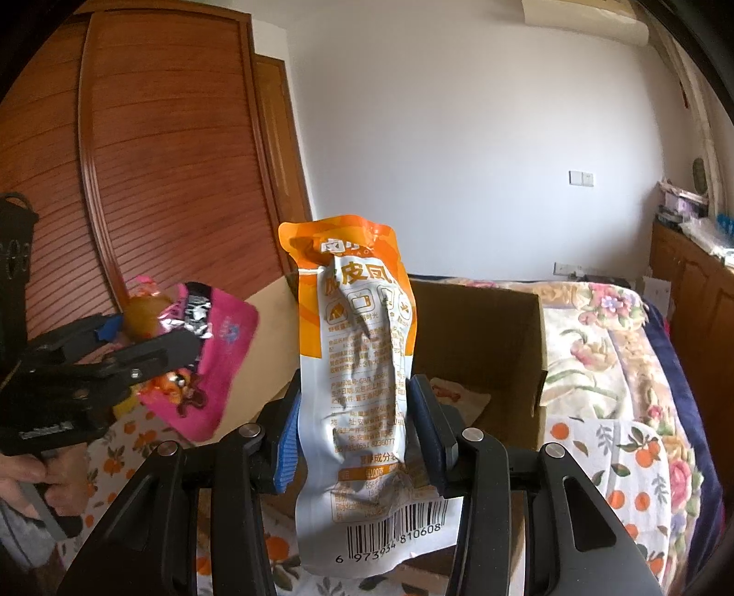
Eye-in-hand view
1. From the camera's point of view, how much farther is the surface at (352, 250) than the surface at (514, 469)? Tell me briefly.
It's 6.6 centimetres farther away.
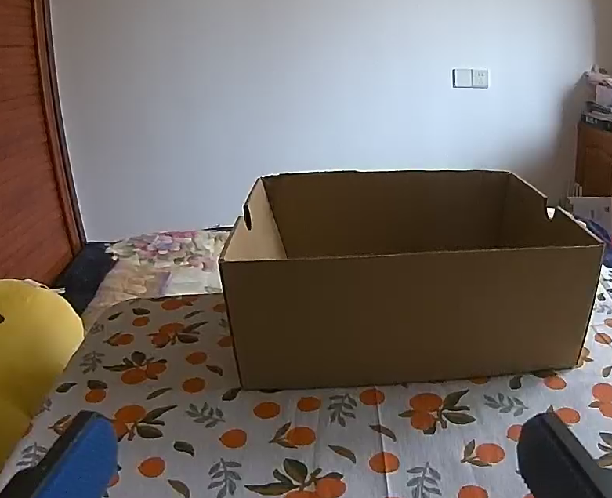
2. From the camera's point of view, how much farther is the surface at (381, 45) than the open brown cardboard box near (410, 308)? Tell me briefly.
It's 162.7 centimetres farther away.
